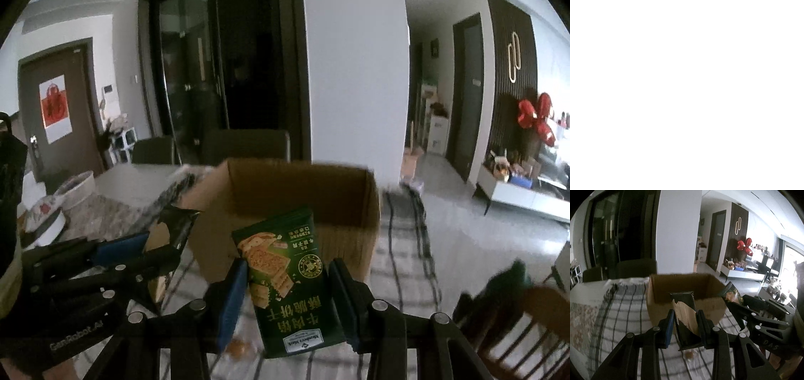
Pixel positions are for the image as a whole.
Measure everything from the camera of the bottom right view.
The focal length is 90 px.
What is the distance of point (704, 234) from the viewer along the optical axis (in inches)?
132.35

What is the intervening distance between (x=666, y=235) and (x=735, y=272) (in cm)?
190.5

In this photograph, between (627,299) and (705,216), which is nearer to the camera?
(627,299)

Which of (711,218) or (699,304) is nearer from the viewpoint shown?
(699,304)

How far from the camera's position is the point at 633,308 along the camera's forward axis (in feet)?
1.153

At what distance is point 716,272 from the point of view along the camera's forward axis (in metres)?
2.716

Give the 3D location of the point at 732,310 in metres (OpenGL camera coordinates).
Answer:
(0.077, -0.035, -0.131)

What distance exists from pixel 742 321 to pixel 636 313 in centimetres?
37.5

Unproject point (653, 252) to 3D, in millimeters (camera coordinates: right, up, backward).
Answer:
(-481, 551, -1190)

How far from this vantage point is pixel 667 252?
1.238 metres

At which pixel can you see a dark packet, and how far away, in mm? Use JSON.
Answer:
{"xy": [685, 316], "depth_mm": 116}

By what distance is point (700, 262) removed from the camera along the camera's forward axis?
136.69 inches

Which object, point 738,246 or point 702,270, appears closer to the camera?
point 738,246

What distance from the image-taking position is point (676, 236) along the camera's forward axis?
1128 millimetres

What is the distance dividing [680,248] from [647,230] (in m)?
0.611

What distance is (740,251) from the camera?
210.0 cm

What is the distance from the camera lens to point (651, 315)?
7.82 inches

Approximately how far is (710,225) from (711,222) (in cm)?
13.5
